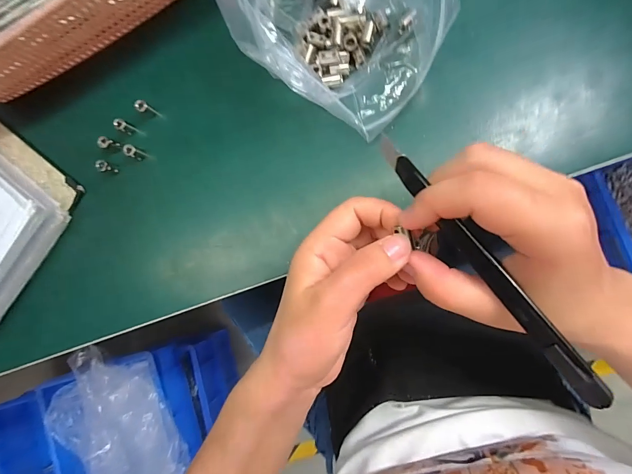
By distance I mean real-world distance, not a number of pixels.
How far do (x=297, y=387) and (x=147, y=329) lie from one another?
0.705m

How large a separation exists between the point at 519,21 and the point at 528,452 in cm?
49.1

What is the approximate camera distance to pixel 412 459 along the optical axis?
10.67 inches

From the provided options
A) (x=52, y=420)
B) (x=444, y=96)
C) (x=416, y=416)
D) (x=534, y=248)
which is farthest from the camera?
(x=52, y=420)

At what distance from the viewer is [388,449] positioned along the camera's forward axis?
28.8cm

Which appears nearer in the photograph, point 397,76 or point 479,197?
point 479,197

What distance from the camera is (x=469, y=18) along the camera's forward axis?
1.547 ft

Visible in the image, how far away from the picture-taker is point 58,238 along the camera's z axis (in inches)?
11.88

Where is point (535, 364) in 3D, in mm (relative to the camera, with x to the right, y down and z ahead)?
(209, 122, 328)

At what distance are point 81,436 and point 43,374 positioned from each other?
51.6 centimetres

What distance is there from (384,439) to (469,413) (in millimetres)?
75

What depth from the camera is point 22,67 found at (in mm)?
282

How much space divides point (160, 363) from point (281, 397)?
676 millimetres

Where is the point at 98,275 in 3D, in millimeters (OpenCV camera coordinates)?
(-199, 35, 314)

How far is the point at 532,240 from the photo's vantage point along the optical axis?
0.141 metres

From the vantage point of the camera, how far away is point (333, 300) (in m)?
0.164

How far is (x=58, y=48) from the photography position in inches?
10.90

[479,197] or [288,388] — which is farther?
[288,388]

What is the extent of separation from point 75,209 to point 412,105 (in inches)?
20.19

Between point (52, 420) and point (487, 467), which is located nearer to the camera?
point (487, 467)

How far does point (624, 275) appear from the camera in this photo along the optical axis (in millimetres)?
180

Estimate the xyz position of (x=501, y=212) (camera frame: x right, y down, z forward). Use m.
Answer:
(0.077, -0.010, 0.142)

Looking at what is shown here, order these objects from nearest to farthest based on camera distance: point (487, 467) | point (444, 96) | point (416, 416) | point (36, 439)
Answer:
1. point (487, 467)
2. point (416, 416)
3. point (444, 96)
4. point (36, 439)
